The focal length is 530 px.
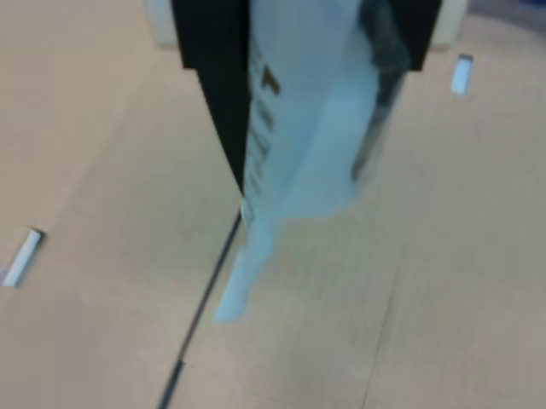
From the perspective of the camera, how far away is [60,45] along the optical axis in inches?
11.59

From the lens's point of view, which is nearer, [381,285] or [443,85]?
[381,285]

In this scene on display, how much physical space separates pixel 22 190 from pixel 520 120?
9.68 inches

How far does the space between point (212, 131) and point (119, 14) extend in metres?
0.10

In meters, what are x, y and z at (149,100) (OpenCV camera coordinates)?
(-0.066, -0.054, 0.276)

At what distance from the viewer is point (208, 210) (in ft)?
0.80

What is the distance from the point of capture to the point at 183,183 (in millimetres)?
252

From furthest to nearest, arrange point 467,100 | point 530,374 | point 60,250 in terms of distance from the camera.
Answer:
point 467,100, point 60,250, point 530,374

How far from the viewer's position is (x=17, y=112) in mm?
272

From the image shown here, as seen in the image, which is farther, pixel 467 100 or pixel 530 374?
pixel 467 100

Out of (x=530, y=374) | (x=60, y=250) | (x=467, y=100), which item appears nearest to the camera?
(x=530, y=374)

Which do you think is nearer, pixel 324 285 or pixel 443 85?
pixel 324 285

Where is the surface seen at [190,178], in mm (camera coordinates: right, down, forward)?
(-41, -12, 253)

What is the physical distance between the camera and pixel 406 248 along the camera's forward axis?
235 mm

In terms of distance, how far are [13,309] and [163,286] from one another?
2.48 inches

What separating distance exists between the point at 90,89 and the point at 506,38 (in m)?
0.23

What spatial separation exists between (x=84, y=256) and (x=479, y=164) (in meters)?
0.19

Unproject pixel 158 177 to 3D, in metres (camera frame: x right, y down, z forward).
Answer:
(-0.056, -0.012, 0.254)

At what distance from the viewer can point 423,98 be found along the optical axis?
10.82 inches

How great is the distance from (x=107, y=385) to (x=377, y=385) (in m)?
0.11

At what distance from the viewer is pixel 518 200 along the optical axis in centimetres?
24.6

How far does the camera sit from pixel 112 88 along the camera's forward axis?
0.918ft

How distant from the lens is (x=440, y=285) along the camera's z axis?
22.8 cm
